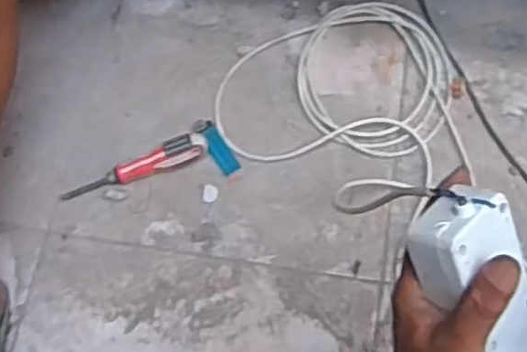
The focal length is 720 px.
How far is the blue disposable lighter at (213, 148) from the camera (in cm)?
89.1
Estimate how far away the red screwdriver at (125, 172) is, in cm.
86.6
